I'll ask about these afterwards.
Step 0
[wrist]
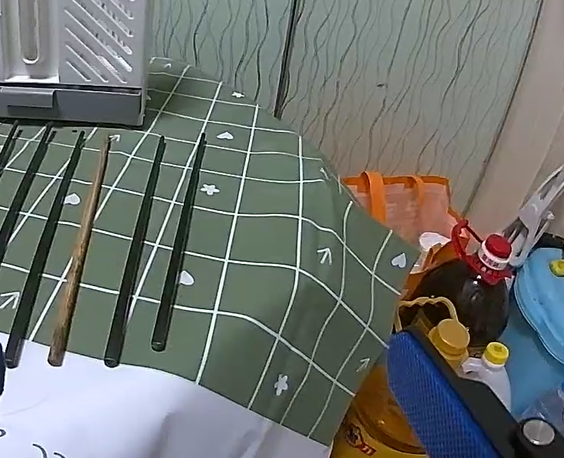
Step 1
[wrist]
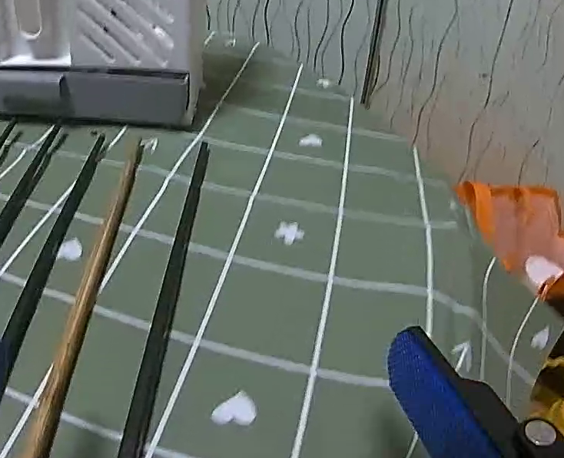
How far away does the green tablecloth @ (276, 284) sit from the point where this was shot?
It's about 21.4 centimeters away.
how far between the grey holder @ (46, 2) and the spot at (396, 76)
About 52.9 centimeters.
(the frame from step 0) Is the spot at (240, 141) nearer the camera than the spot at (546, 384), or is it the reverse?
The spot at (240, 141).
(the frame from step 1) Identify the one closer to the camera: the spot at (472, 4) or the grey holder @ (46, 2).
The grey holder @ (46, 2) is in front.
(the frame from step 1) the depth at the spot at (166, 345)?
Approximately 18.0 centimeters.
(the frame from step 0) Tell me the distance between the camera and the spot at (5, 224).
It's 28.4 centimeters away.
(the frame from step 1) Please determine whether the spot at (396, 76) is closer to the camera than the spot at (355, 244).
Nope
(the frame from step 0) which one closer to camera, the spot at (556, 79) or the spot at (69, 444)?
The spot at (69, 444), I think.
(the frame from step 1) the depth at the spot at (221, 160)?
Looks like 28.3 centimeters.
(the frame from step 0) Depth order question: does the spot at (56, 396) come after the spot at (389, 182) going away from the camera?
Nope
